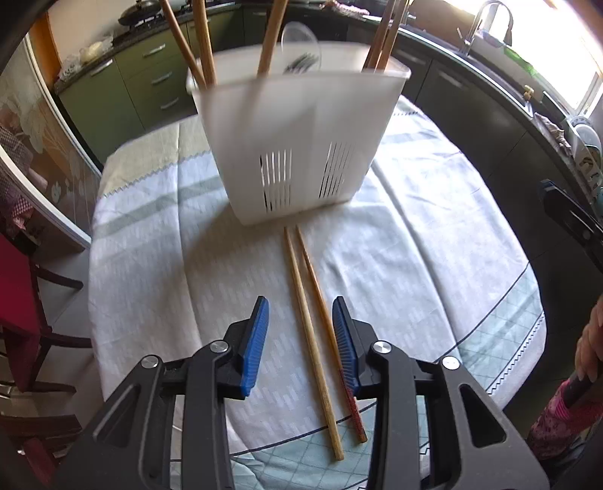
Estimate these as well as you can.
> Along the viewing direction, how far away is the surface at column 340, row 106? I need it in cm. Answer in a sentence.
I'd estimate 13 centimeters.
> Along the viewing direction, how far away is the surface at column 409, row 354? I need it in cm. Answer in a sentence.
I'd estimate 19 centimeters.
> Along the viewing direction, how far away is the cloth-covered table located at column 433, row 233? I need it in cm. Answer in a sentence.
I'd estimate 24 centimeters.
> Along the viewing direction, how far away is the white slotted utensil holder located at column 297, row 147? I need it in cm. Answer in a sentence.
I'd estimate 15 centimeters.
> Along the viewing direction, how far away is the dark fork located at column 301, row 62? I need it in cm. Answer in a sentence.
I'd estimate 13 centimeters.
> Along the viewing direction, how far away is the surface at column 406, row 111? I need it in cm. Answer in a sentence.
I'd estimate 35 centimeters.
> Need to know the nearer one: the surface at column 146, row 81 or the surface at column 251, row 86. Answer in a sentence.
I'd say the surface at column 251, row 86.
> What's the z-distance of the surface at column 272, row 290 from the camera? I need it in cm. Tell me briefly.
Somewhere near 21 centimeters.
